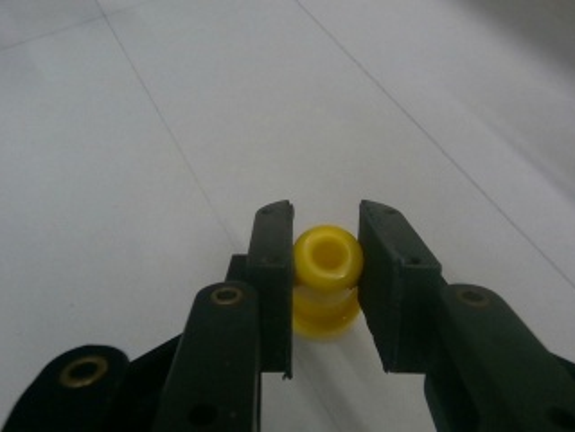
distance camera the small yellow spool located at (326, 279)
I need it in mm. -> 80 millimeters
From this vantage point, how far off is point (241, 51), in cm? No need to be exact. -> 19 centimeters
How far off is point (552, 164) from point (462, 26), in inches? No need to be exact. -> 4 inches
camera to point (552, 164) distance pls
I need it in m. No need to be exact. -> 0.16 meters
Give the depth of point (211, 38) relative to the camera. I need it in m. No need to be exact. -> 0.19 meters
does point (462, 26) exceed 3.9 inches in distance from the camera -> yes
